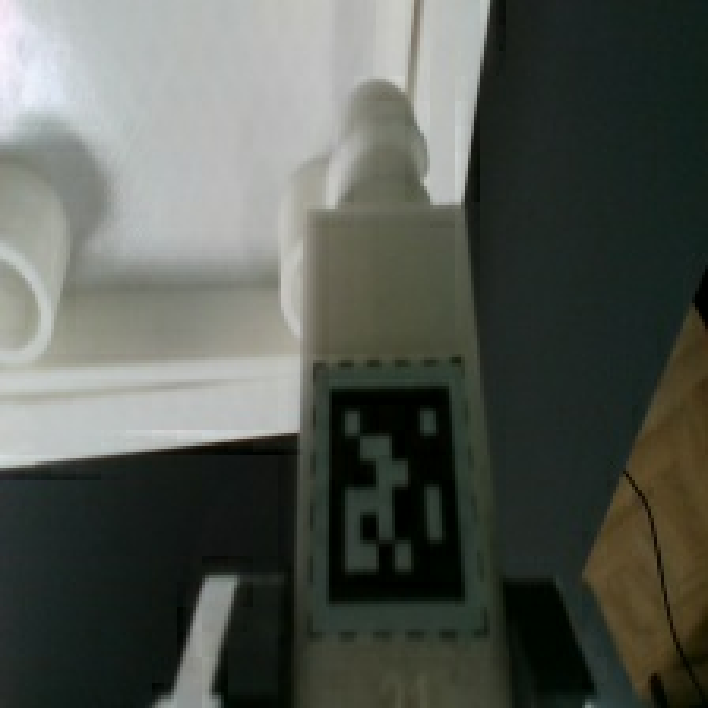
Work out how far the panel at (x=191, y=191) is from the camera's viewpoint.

196 mm

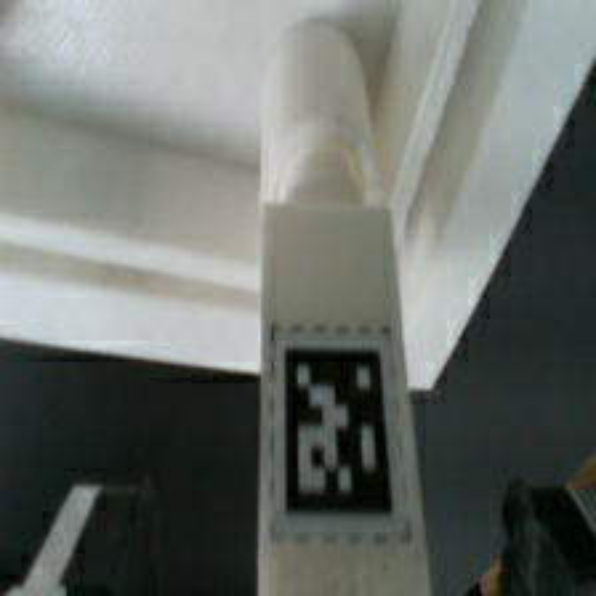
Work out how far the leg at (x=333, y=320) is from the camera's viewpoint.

90 mm

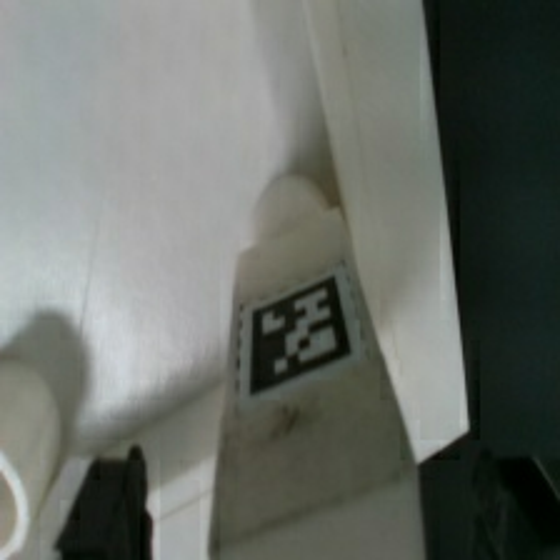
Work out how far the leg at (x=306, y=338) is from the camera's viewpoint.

83 mm

